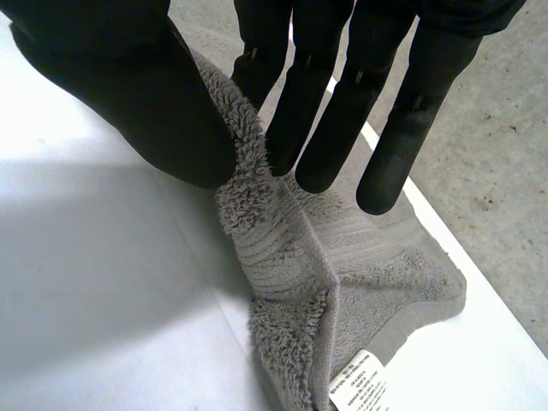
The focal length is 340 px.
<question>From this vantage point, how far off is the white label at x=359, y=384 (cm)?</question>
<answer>15.3 cm</answer>
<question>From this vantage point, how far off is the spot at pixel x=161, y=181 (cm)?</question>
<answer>14.8 cm</answer>
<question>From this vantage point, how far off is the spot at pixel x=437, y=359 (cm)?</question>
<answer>24.7 cm</answer>
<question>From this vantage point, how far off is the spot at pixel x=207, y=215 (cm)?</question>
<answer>15.5 cm</answer>
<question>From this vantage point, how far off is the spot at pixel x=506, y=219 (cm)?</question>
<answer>52.8 cm</answer>
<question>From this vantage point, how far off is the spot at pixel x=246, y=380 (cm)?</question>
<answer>12.3 cm</answer>
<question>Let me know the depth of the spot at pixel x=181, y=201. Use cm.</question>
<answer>14.9 cm</answer>
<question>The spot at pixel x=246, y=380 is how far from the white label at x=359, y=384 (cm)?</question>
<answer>6.0 cm</answer>
